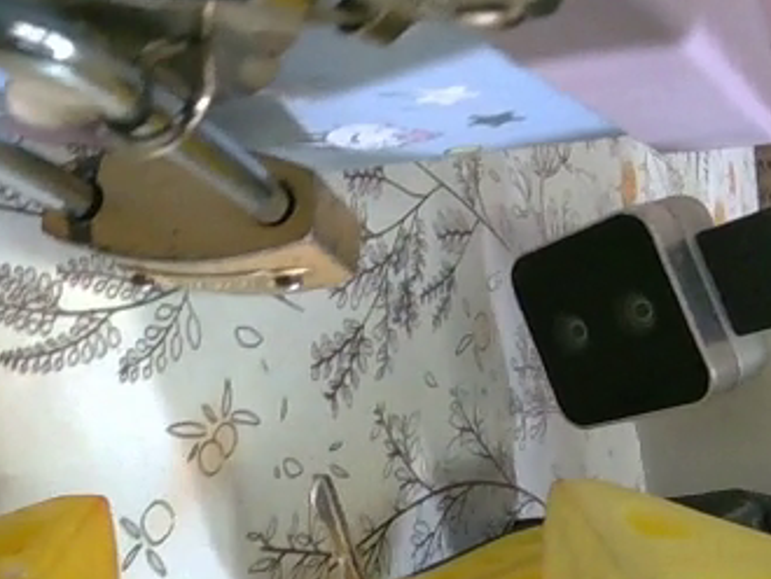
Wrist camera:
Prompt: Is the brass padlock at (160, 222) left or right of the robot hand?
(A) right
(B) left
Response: (B) left

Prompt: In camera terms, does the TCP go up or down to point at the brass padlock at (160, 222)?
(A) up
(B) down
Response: (A) up

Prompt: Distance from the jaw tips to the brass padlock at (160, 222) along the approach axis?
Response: 1.6 centimetres

